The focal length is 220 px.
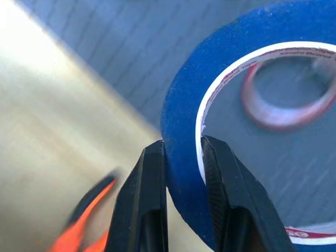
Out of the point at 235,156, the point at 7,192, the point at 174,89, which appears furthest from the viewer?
the point at 7,192

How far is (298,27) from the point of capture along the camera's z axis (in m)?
0.094

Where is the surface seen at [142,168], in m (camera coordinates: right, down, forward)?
(-0.008, 0.014, 0.074)

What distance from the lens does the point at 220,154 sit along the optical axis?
0.079 m

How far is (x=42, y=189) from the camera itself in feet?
0.713

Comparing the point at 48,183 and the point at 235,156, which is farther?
the point at 48,183

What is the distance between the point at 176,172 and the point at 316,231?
0.064 m

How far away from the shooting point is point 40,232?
0.657 ft

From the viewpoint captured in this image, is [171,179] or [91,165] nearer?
[171,179]

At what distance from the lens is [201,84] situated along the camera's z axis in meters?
0.097

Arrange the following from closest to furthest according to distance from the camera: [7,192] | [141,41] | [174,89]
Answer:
[174,89]
[7,192]
[141,41]

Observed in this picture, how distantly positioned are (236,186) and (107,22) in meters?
0.241

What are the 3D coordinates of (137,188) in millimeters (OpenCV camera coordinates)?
(-9, 19, 68)

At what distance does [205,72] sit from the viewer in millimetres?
98

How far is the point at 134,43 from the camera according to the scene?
24.7cm

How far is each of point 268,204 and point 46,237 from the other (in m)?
0.214

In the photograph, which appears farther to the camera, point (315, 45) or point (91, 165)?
point (91, 165)

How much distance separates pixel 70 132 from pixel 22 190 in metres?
0.079

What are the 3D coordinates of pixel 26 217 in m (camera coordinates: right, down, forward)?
(-0.131, 0.084, 0.200)

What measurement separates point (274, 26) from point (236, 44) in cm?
1.7

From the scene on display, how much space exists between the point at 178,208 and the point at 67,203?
0.179 metres

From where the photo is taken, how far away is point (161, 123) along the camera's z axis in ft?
0.325

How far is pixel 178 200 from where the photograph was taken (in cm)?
8.8
